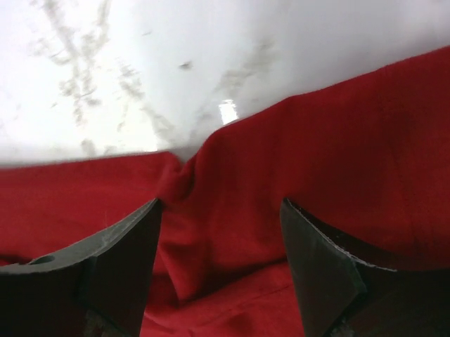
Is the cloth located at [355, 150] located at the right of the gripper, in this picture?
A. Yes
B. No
A

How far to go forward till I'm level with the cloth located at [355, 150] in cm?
0.5 centimeters.

